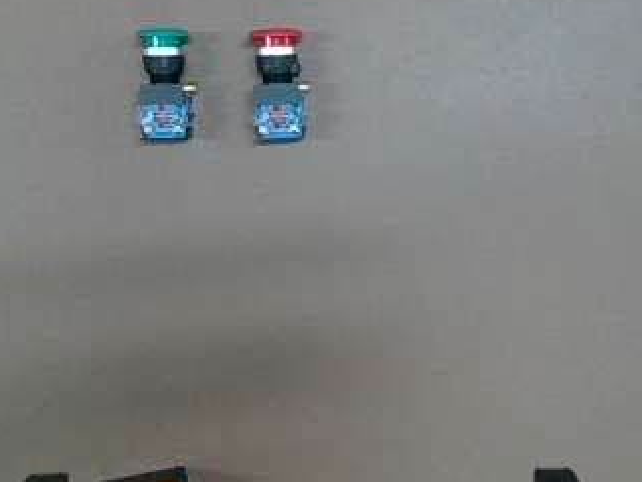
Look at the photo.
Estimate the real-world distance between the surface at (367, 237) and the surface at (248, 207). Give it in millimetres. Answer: 91 mm
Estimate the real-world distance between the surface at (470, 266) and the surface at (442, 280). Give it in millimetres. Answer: 23 mm
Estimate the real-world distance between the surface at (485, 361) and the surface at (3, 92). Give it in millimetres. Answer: 411 mm
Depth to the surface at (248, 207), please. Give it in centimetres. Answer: 59 cm
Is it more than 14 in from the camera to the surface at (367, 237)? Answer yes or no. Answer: yes
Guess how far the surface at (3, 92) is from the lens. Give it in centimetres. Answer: 58 cm
